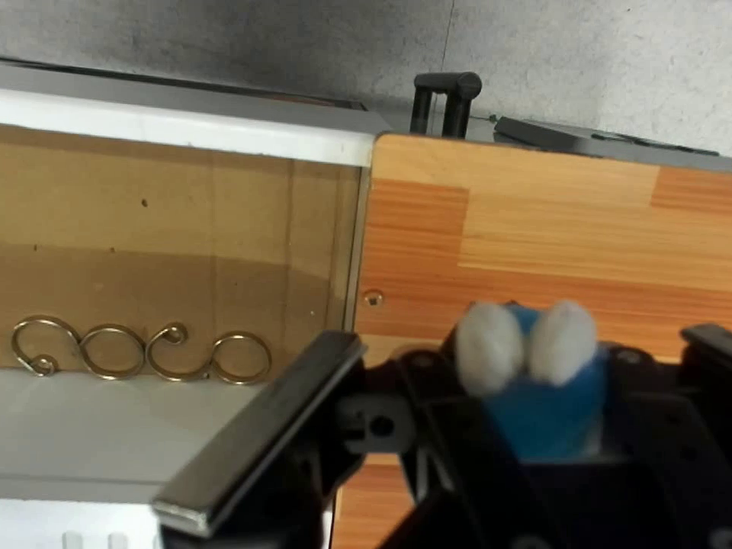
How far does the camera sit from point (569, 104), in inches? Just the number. 29.0
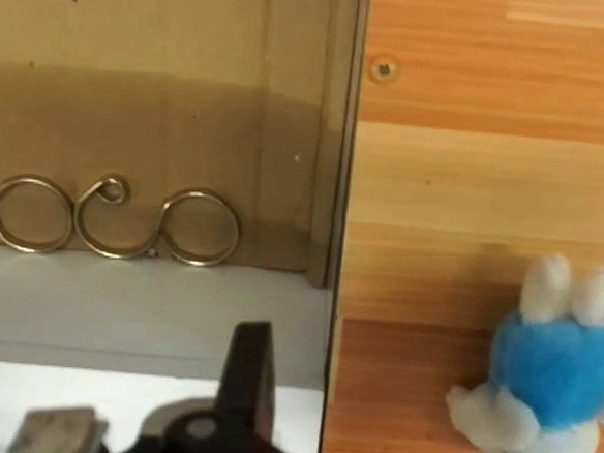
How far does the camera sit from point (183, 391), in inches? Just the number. 9.3
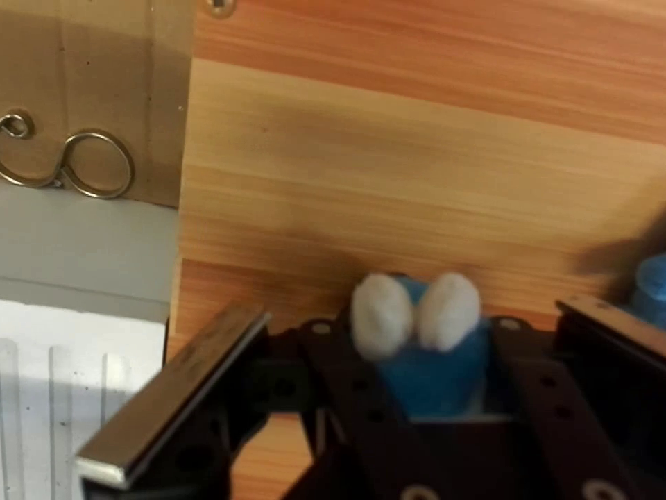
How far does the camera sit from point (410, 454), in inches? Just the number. 3.0
